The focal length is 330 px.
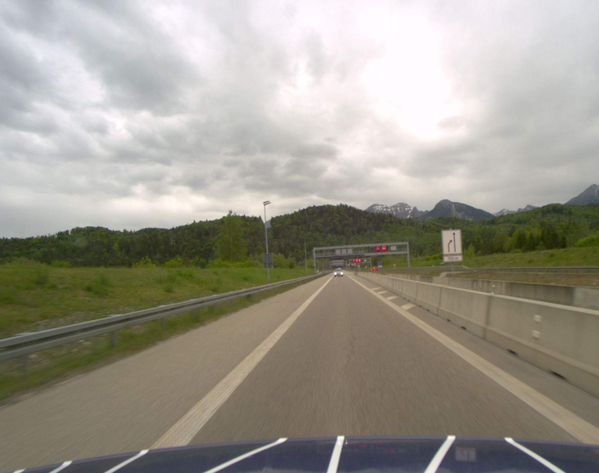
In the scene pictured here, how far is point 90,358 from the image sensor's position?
8.12 metres

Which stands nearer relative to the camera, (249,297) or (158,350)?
(158,350)

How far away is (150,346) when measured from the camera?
7997mm

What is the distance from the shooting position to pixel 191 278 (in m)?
25.3

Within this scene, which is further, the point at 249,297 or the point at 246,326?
the point at 249,297

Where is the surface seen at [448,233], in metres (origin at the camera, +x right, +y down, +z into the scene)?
(9.73, -0.19, 20.32)

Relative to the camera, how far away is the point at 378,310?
12226 mm

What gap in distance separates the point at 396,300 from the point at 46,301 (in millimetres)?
13945

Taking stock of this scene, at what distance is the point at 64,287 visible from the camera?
49.2ft

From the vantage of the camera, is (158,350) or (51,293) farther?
(51,293)

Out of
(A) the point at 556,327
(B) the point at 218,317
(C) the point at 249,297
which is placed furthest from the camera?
(C) the point at 249,297

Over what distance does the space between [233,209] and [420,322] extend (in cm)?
5445

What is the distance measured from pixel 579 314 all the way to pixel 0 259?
28.0 metres

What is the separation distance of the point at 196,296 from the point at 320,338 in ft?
46.7

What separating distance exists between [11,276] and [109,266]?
6.83 metres

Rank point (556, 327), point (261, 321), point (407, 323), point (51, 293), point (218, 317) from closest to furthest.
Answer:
point (556, 327), point (407, 323), point (261, 321), point (218, 317), point (51, 293)

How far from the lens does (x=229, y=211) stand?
199 feet

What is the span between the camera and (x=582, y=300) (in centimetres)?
771

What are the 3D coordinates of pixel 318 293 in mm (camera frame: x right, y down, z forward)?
(1400, 3978, 22398)

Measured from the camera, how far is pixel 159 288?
2005 cm

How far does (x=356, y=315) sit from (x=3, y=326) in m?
9.81

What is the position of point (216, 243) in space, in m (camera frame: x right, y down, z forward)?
(-14.17, 1.54, 61.13)

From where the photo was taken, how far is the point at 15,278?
550 inches
